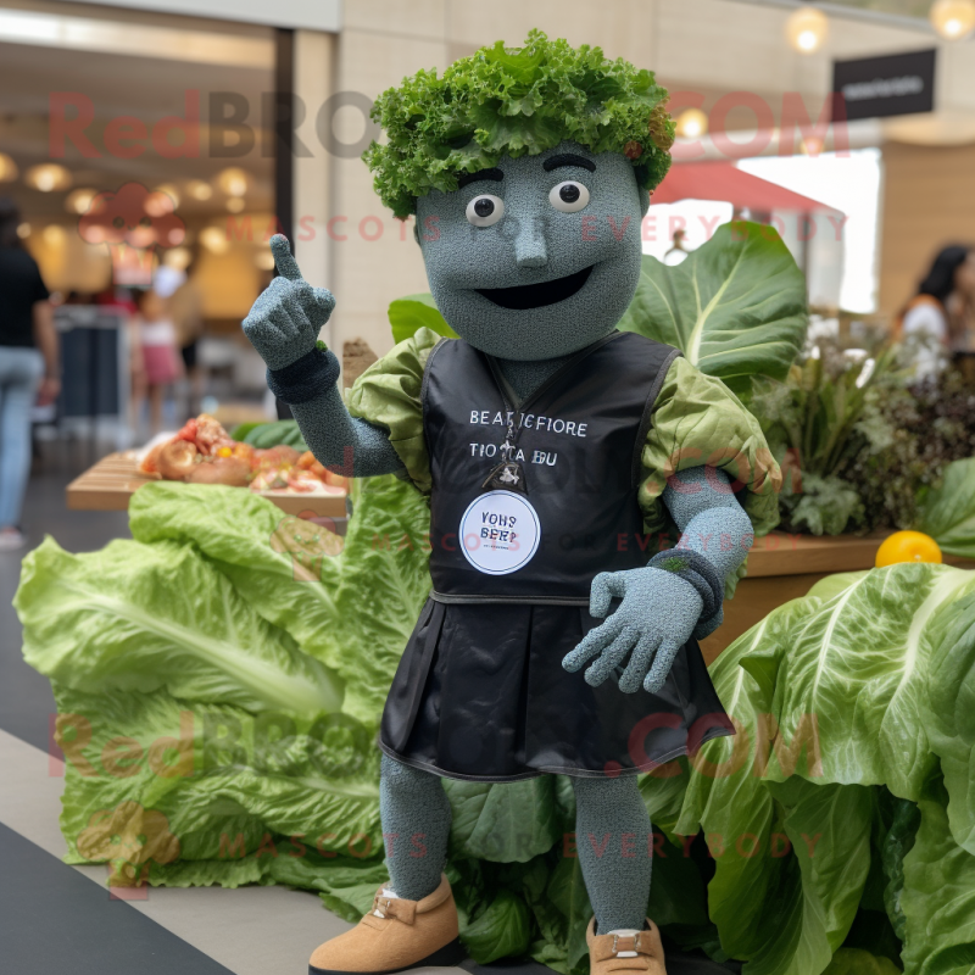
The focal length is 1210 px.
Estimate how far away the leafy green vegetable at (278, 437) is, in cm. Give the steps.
Endpoints: (241, 436), (305, 442)
True size ≈ 18.6 cm
Size in the image = √((305 - 241)² + (442 - 436)²) = 64 px
Distance from the camera = focal length × true size / size in the image = 1210 × 18.6 / 64 = 351.7 cm
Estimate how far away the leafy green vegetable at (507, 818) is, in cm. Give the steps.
Endpoints: (451, 823), (557, 823)
True size ≈ 18.6 cm
Size in the image = 557 - 451 = 106 px
Distance from the camera = focal length × true size / size in the image = 1210 × 18.6 / 106 = 212.3 cm
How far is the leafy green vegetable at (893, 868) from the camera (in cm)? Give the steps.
Endpoints: (913, 802), (895, 934)
True size ≈ 20.9 cm
Size in the image = √((913 - 895)² + (934 - 802)²) = 133 px
Distance from the camera = focal length × true size / size in the image = 1210 × 20.9 / 133 = 190.1 cm
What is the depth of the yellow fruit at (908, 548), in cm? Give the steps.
Endpoints: (875, 556), (941, 553)
True size ≈ 13.3 cm
Size in the image = √((941 - 875)² + (556 - 553)²) = 66 px
Distance from the camera = focal length × true size / size in the image = 1210 × 13.3 / 66 = 243.8 cm
